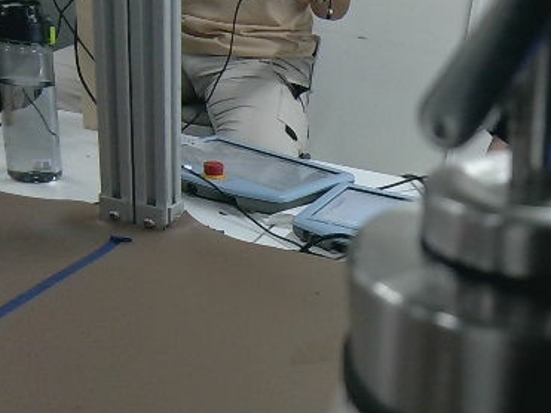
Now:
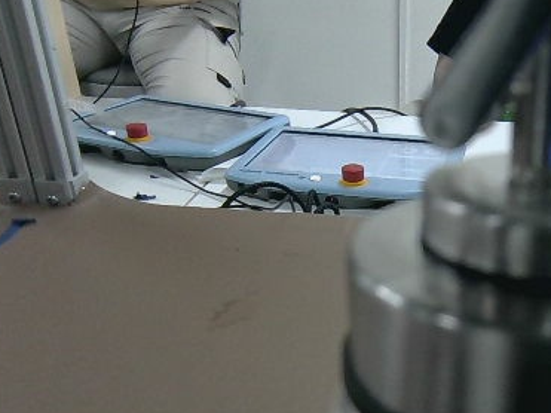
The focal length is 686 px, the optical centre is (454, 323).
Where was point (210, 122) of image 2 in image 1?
[280, 170]
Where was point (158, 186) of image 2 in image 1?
[227, 222]
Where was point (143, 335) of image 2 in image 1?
[231, 360]
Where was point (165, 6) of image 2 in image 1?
[246, 58]
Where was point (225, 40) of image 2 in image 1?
[297, 96]
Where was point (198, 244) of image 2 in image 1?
[280, 283]
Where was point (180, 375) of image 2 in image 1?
[266, 403]
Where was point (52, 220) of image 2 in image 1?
[146, 242]
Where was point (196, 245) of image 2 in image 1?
[279, 284]
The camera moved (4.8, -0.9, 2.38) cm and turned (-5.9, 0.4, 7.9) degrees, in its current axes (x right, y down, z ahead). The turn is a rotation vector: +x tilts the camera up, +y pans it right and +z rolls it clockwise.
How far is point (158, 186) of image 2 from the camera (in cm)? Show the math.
Same point in image 1: (227, 222)
Lens distortion: small
Corrected for the turn = (227, 222) rotated by (5.9, -0.4, -7.9) degrees = (201, 182)
Parallax in x = 201 - 158 = 43 px
Pixels from centre = 201 - 454 = -253 px
Depth = (focal length × move right - pixels from centre × move ahead) / parallax = (686 × 4.8 - (-253) × 2.38) / 43 = (3292.8 - (-602.14)) / 43 = 3894.94 / 43 = 90.6 cm
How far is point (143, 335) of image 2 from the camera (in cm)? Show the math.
Same point in image 1: (231, 360)
Lens distortion: small
Corrected for the turn = (231, 360) rotated by (5.9, -0.4, -7.9) degrees = (229, 320)
Parallax in x = 229 - 143 = 86 px
Pixels from centre = 229 - 454 = -225 px
Depth = (focal length × move right - pixels from centre × move ahead) / parallax = (686 × 4.8 - (-225) × 2.38) / 86 = (3292.8 - (-535.5)) / 86 = 3828.3 / 86 = 44.5 cm
